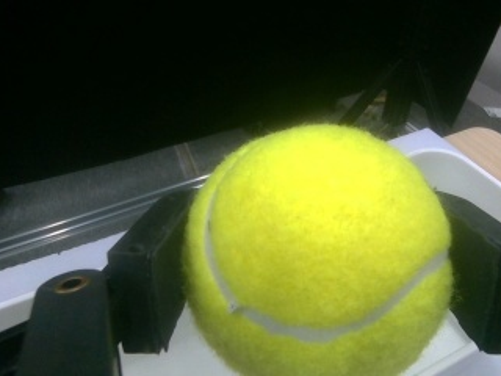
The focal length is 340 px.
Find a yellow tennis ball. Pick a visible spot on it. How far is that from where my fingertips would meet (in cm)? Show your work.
Where the fingertips would meet: pixel (306, 207), depth ~ 11.2 cm
Yellow tennis ball: pixel (321, 251), depth ~ 6.7 cm
Forward = object depth - fingertip depth = 6.7 - 11.2 = -4.5 cm
Right of the fingertips ~ -0.1 cm
Down from the fingertips ~ 0.6 cm
Straight-line distance = sqrt(forward**2 + right**2 + down**2) = sqrt((-4.5)**2 + (-0.1)**2 + 0.6**2) = 4.5 cm
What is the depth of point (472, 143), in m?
0.40
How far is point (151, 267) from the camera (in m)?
0.07
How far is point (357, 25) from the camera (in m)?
1.13
